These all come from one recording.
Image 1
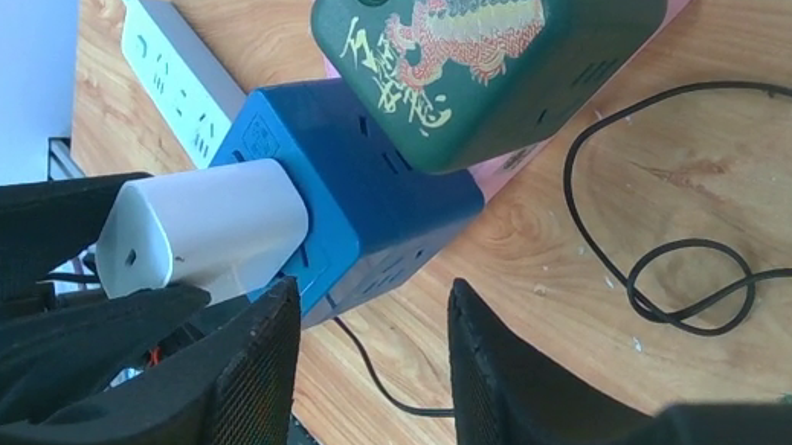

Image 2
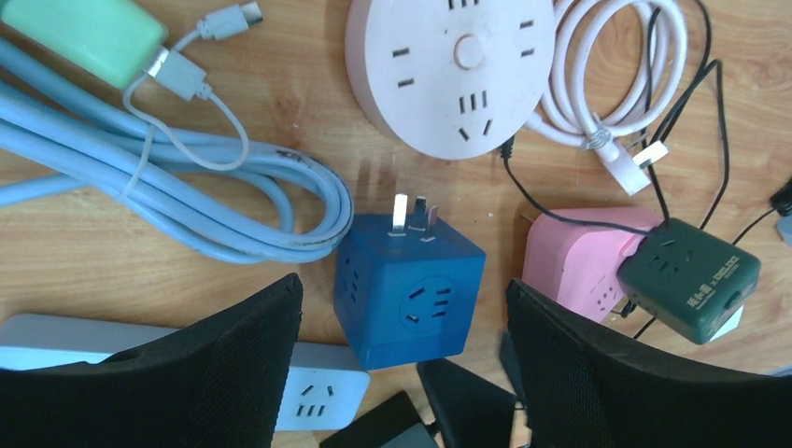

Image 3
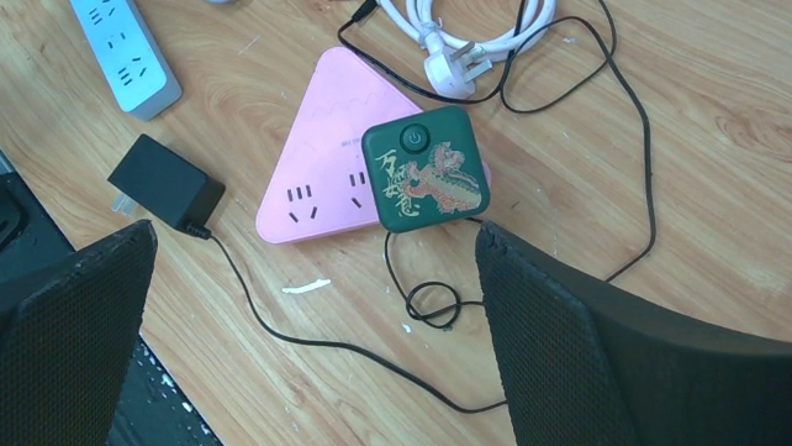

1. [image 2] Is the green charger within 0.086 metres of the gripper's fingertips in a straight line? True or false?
false
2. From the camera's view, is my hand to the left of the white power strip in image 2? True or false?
false
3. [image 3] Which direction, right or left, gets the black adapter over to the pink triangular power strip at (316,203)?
right
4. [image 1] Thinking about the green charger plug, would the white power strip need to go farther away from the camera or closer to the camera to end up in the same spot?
closer
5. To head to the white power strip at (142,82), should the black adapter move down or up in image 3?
up
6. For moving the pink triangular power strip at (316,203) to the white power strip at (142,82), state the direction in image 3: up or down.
up
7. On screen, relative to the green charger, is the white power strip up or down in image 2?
down
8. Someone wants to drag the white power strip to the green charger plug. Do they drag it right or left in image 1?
right
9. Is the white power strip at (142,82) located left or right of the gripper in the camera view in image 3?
left
